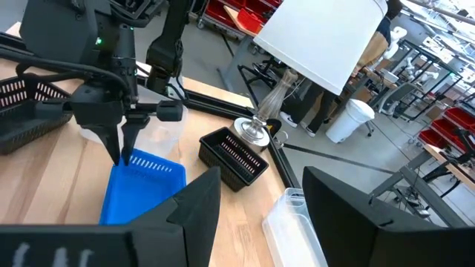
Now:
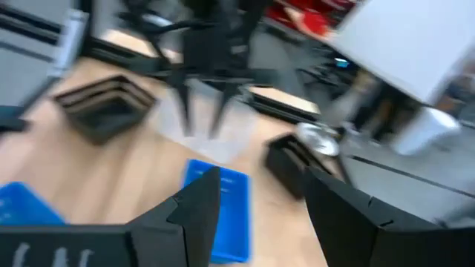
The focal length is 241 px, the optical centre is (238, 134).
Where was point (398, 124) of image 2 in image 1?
[329, 115]
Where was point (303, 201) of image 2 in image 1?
[240, 192]
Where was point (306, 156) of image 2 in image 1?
[243, 148]
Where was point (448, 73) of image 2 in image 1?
[352, 67]
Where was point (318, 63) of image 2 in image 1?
[258, 60]
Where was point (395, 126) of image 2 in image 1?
[328, 117]
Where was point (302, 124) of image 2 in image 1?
[239, 120]
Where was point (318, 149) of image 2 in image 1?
[254, 141]
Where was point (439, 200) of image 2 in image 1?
[365, 179]
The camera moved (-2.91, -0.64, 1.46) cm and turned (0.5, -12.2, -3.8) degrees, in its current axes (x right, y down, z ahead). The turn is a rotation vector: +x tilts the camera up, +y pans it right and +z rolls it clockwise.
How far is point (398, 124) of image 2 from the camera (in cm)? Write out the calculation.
Match in image 1: (329, 115)
Lens distortion: small
With the camera's turn undone = (329, 115) rotated by (-0.5, 12.2, 3.8) degrees = (395, 124)
Parallax in x = 395 − 398 = -3 px, too small to triangulate
Depth by eye ≈ 326.7 cm
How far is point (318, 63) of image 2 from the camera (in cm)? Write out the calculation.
Match in image 1: (258, 60)
Lens distortion: small
With the camera's turn undone = (258, 60) rotated by (-0.5, 12.2, 3.8) degrees = (316, 62)
Parallax in x = 316 − 318 = -2 px, too small to triangulate
Depth by eye ≈ 368.9 cm
